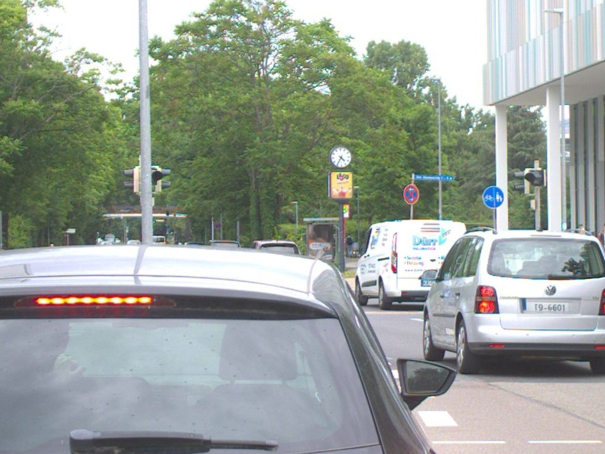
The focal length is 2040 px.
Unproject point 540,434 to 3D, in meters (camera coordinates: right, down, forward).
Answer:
(1.83, 1.58, 15.67)

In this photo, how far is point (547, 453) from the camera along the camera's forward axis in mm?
14163

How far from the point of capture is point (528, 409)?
1808cm

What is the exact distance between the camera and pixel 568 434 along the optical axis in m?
15.6

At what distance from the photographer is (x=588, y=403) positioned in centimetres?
1855

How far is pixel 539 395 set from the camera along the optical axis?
19441 mm

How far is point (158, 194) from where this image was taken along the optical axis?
42205mm

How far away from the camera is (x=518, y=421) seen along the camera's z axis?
1684 cm

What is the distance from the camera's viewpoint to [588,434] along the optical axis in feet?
51.3

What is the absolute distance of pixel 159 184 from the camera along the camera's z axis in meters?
42.2
